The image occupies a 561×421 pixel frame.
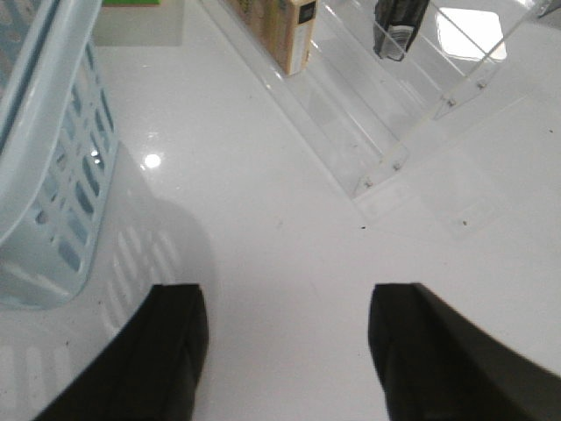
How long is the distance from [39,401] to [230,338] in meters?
0.133

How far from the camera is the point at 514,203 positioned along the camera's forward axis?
15.08 inches

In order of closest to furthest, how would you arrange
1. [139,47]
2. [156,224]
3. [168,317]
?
[168,317], [156,224], [139,47]

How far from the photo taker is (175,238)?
0.351 metres

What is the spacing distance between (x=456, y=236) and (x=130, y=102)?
31.6 cm

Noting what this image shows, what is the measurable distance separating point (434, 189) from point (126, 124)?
0.930 feet

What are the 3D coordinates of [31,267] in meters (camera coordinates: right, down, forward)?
(-0.136, 0.037, 0.240)

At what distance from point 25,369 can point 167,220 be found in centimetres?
14.3

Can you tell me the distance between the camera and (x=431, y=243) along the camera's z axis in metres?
0.361

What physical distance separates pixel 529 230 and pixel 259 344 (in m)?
0.248

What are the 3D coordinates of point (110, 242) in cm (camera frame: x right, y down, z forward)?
(-13.3, 3.4, 34.6)

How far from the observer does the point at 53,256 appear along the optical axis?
0.839 ft

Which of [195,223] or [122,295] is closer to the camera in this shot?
[122,295]

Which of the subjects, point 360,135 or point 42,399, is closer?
point 42,399

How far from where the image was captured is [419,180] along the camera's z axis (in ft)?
1.271

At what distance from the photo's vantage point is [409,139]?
0.407 meters

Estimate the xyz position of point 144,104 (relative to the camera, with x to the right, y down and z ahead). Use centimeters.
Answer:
(-12.5, -8.9, 40.6)

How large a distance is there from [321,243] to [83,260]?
0.591ft

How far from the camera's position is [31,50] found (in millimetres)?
191

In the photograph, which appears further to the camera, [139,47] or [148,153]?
[139,47]

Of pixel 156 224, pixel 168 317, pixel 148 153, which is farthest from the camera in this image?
pixel 148 153

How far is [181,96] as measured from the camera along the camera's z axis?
414mm

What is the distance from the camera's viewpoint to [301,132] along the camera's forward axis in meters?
0.403
